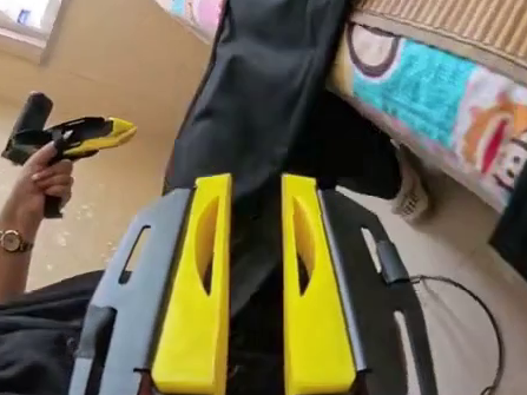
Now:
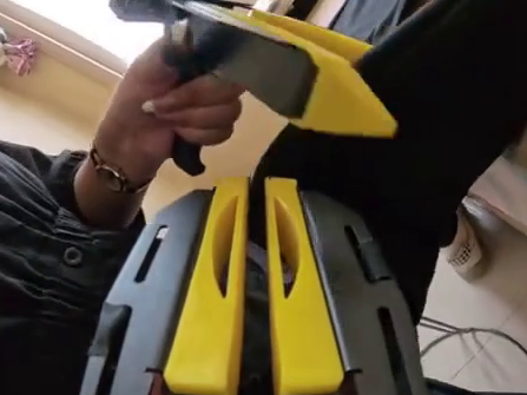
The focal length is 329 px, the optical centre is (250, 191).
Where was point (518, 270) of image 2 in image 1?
[464, 217]
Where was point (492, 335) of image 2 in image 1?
[444, 284]
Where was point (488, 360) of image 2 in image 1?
[442, 309]
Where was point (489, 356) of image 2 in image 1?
[443, 305]
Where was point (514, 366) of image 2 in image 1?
[470, 316]
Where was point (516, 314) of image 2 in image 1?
[469, 262]
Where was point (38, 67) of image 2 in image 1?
out of view
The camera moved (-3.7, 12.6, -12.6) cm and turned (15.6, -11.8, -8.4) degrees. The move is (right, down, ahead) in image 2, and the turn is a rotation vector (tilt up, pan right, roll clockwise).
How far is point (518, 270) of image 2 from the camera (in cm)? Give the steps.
Match in image 1: (464, 217)
Lens distortion: too large to triangulate
Estimated depth ≈ 65.2 cm
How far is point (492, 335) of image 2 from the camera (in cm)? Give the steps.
Match in image 1: (444, 284)
Lens distortion: too large to triangulate
Estimated depth ≈ 64.4 cm
